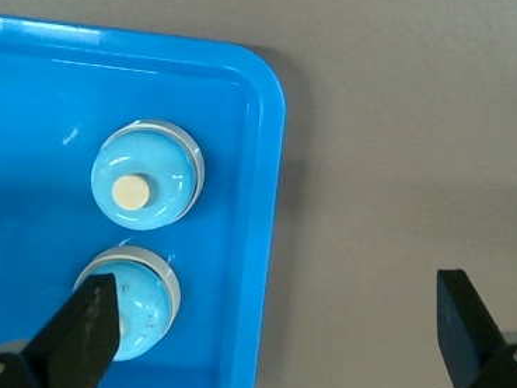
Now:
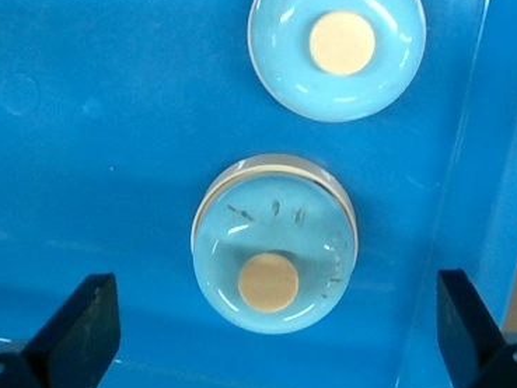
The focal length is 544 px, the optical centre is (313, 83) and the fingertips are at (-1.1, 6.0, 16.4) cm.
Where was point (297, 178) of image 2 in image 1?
[131, 262]
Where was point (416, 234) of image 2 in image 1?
[218, 290]
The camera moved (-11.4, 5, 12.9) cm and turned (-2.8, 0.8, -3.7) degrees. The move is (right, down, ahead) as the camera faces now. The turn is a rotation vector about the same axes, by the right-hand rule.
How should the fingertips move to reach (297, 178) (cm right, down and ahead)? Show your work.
Match in image 1: (131, 262)
Lens distortion: small
Corrected for the turn = (131, 262) rotated by (2.8, -0.8, 3.7) degrees = (115, 222)
Disparity in x = 115 - 297 = -182 px
Pixels from centre = 115 - 313 = -198 px
Depth = (focal length * move right - pixels from centre * move ahead) / disparity = (544 * (-11.4) - (-198) * 12.9) / (-182) = (-6201.6 - (-2554.2)) / (-182) = -3647.4 / (-182) = 20.0 cm
Right of the camera = (x - centre x) * depth / focal length = (297 - 313) * 20.0 / 544 = -0.6 cm
Down from the camera = (y - centre y) * depth / focal length = (178 - 83) * 20.0 / 544 = 3.5 cm
Offset = (right, down, depth) - fingertips = (-0.6, 3.5, 20.0) - (-1.1, 6.0, 16.4) = (0.5, -2.5, 3.6) cm
Is that point where the fingertips would close? no
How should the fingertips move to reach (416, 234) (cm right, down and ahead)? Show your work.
Match in image 1: (218, 290)
Lens distortion: small
Corrected for the turn = (218, 290) rotated by (2.8, -0.8, 3.7) degrees = (200, 254)
Disparity in x = 200 - 416 = -216 px
Pixels from centre = 200 - 313 = -113 px
Depth = (focal length * move right - pixels from centre * move ahead) / disparity = (544 * (-11.4) - (-113) * 12.9) / (-216) = (-6201.6 - (-1457.7)) / (-216) = -4743.9 / (-216) = 22.0 cm
Right of the camera = (x - centre x) * depth / focal length = (416 - 313) * 22.0 / 544 = 4.2 cm
Down from the camera = (y - centre y) * depth / focal length = (234 - 83) * 22.0 / 544 = 6.1 cm
Offset = (right, down, depth) - fingertips = (4.2, 6.1, 22.0) - (-1.1, 6.0, 16.4) = (5.3, 0.1, 5.6) cm
Is that point where the fingertips would close? no
